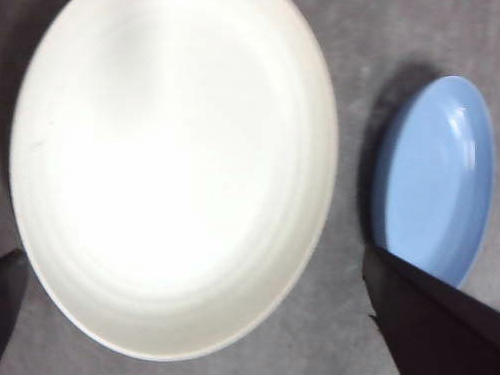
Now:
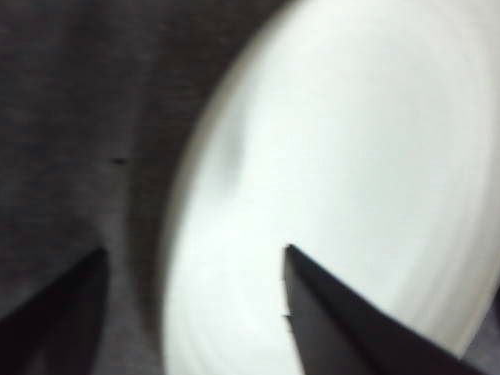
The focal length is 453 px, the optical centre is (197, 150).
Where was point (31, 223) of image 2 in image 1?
out of view
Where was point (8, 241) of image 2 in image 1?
out of view
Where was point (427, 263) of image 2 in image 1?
[275, 199]
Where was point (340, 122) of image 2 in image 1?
[167, 83]
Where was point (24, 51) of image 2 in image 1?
out of view
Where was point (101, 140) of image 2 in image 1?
out of view
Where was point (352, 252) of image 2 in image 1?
[199, 184]
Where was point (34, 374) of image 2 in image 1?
on the gripper
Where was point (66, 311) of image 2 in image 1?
on the gripper
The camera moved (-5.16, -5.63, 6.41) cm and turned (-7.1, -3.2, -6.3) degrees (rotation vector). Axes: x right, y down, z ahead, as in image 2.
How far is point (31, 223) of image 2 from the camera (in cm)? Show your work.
In image 1: out of view, so can't triangulate
Estimated depth: about 11.7 cm
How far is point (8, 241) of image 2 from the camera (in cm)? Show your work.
In image 1: out of view, so can't triangulate
Estimated depth: about 11.5 cm
